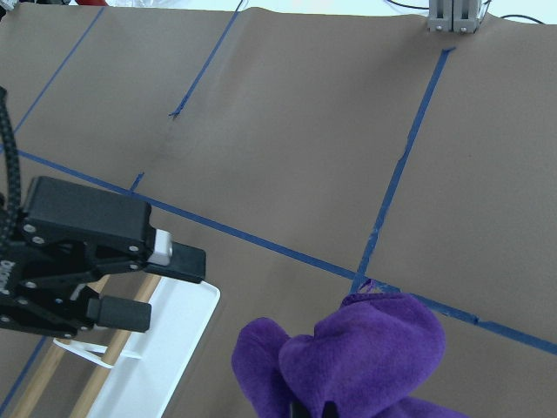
**Question:** closest to cam between the point at (x=465, y=266) and the point at (x=146, y=225)? Answer in a sentence.
**Answer:** For the point at (x=465, y=266) versus the point at (x=146, y=225), closer to the camera is the point at (x=146, y=225).

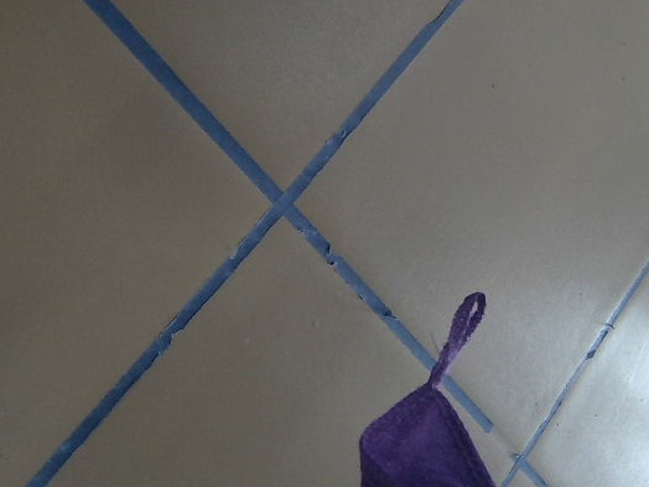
**Question:** closest to cam between the point at (x=411, y=35) and the point at (x=642, y=394)? Answer in a sentence.
**Answer:** For the point at (x=411, y=35) versus the point at (x=642, y=394), closer to the camera is the point at (x=411, y=35).

